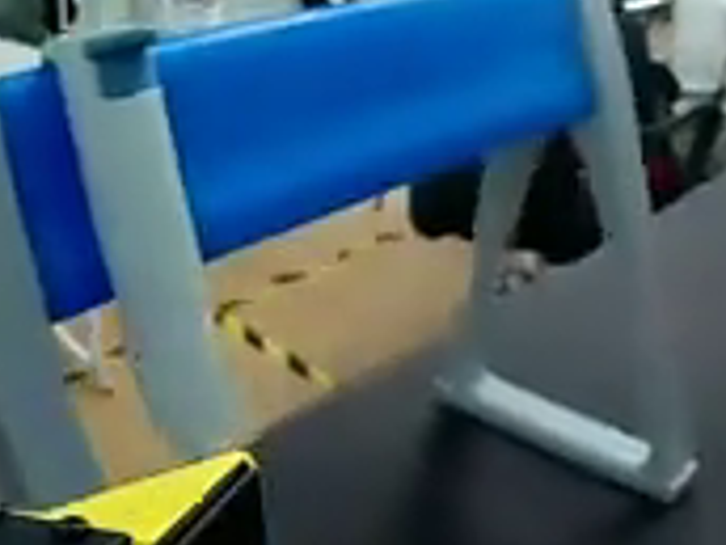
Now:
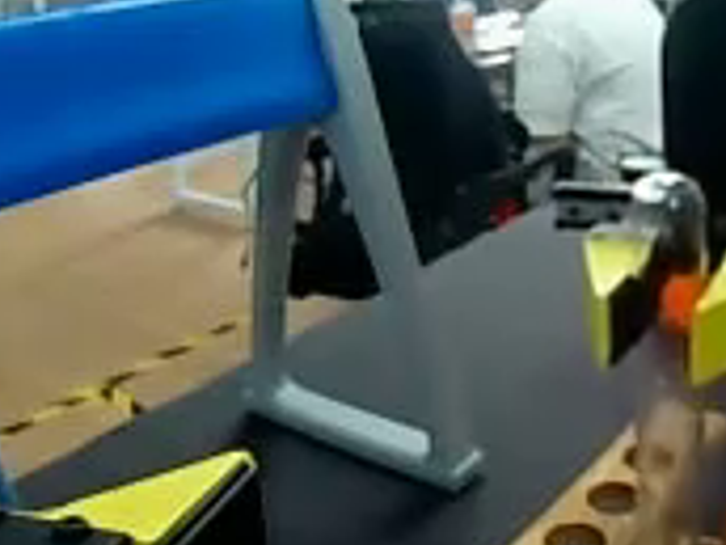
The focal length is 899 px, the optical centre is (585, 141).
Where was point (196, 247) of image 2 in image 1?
hidden
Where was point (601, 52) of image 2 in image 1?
out of view
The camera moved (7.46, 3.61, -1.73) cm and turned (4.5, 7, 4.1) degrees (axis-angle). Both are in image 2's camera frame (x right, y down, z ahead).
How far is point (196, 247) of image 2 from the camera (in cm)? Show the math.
Match in image 1: hidden, so can't triangulate
Depth ≈ 298.0 cm
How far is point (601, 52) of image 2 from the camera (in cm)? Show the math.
Match in image 1: out of view, so can't triangulate
Depth ≈ 188.2 cm
